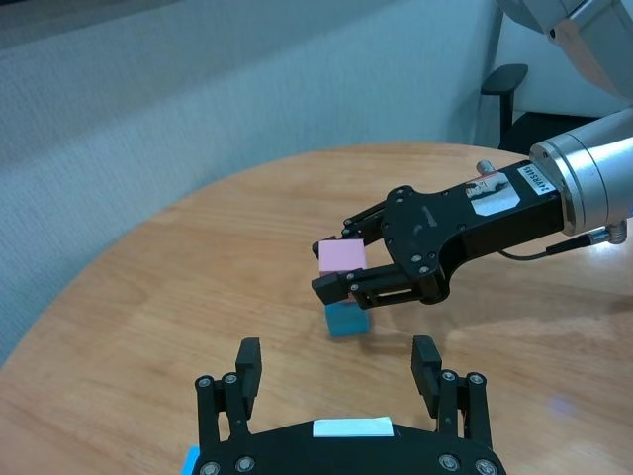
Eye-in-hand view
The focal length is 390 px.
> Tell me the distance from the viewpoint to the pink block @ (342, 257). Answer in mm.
253
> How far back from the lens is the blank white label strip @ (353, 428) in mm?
107
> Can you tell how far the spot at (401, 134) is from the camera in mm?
928
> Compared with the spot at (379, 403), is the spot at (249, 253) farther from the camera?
Yep
